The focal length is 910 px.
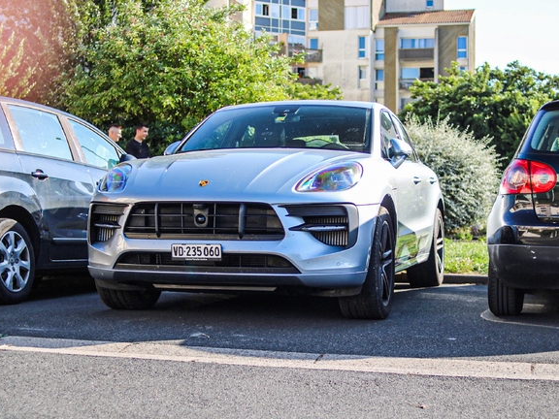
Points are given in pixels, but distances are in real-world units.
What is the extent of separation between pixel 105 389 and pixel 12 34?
69.9 feet

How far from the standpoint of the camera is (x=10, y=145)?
7649 millimetres

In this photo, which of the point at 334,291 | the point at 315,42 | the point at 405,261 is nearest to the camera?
the point at 334,291

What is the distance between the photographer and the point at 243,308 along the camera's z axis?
7059 mm

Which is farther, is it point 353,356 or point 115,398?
point 353,356

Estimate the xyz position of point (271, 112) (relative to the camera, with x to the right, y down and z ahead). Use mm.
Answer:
(-68, -810, 7594)

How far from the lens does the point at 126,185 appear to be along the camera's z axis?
6338mm

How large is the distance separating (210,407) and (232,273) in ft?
6.83

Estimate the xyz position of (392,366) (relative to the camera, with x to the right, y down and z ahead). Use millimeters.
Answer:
(595, 825, 4815)

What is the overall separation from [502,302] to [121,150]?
189 inches

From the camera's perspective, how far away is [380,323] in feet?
20.7

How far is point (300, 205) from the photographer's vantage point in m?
5.87

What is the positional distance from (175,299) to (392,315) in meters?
2.01

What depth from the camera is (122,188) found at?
20.8 feet

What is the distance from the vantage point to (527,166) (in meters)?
6.17

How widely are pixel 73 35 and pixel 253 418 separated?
22826mm

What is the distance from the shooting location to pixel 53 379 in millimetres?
4448

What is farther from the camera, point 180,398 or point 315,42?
point 315,42

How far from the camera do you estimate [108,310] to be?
690cm

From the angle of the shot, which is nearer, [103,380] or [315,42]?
[103,380]

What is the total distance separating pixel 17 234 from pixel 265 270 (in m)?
2.62

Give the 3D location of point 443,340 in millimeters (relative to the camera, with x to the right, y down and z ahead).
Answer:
(1009, 807, 5611)

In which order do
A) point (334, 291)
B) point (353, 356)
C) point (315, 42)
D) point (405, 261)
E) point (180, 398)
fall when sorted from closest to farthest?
point (180, 398) < point (353, 356) < point (334, 291) < point (405, 261) < point (315, 42)
